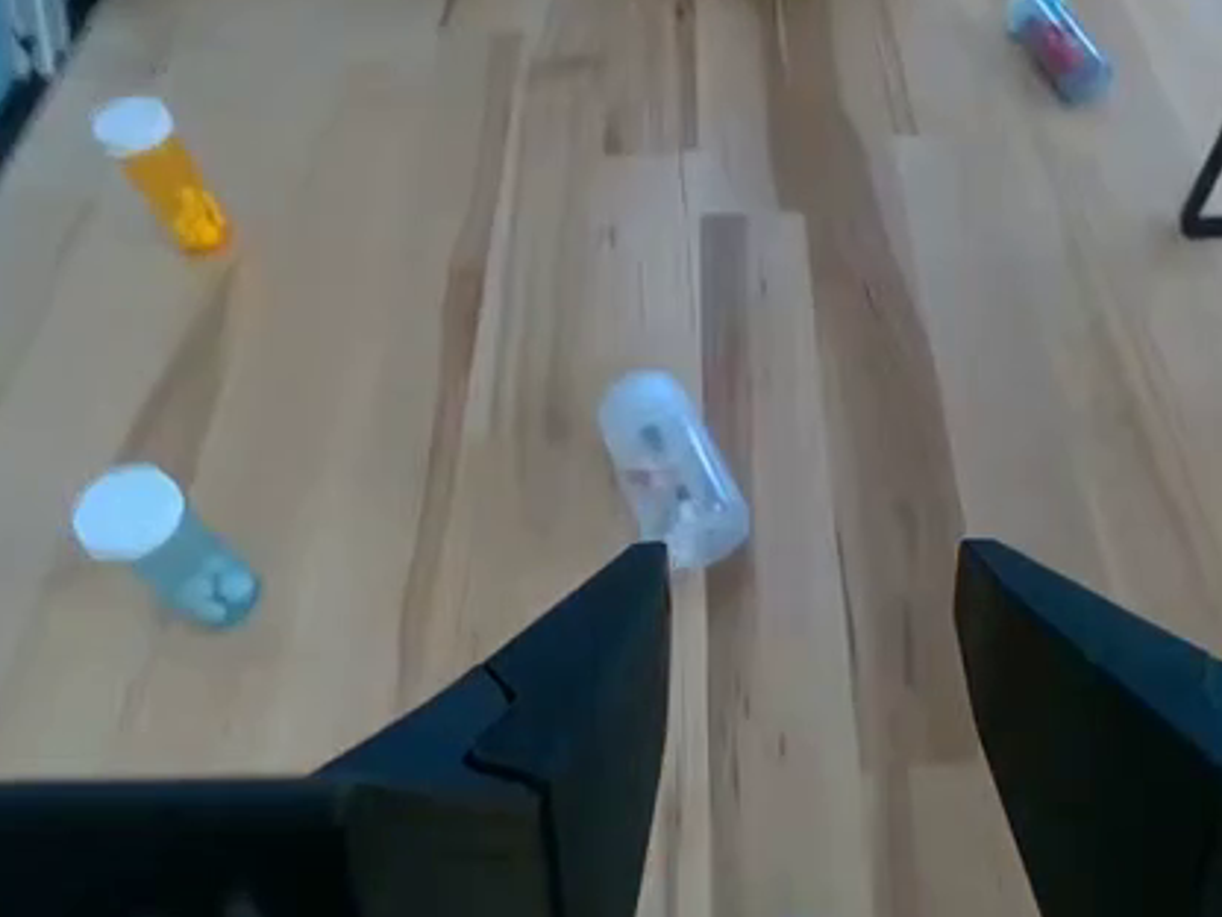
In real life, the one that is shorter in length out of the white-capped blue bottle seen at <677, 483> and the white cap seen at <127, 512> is the white cap.
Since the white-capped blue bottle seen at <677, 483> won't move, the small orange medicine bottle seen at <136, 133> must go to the right in the image to meet it.
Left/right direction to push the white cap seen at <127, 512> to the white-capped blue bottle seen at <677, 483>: right.
